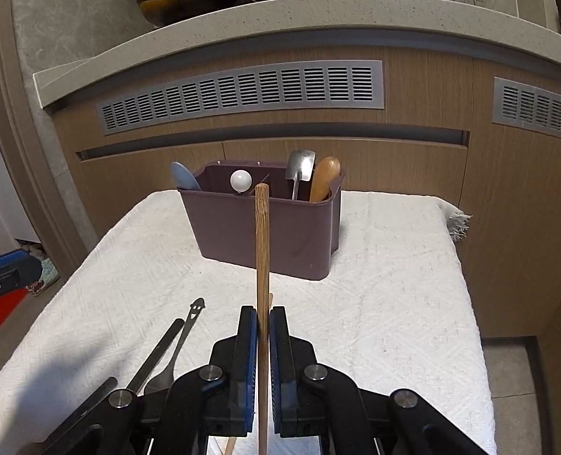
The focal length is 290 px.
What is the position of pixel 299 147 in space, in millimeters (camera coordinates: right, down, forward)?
(34, -140, 497)

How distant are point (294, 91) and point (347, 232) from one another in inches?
9.47

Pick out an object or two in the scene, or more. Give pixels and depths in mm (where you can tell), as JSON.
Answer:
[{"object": "bench", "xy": [383, 320], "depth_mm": 276}, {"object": "upright chopstick", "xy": [262, 258]}]

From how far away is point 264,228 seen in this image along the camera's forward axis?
117 millimetres

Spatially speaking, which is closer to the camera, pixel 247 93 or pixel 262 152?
pixel 247 93

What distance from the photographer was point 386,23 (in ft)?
1.063

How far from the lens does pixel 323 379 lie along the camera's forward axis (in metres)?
0.075

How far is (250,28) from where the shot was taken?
37.4cm

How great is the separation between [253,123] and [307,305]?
334mm

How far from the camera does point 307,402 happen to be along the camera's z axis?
0.070 metres

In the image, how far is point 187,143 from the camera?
0.555 metres

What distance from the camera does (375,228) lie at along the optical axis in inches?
16.03

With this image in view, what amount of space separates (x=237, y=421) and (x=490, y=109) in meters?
0.527

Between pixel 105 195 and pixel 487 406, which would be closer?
pixel 487 406

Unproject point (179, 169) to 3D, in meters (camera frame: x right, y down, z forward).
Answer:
(-0.114, -0.067, 0.316)

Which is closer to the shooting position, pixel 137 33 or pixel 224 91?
pixel 224 91

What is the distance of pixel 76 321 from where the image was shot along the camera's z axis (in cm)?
30.1

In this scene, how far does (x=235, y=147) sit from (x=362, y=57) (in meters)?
0.279
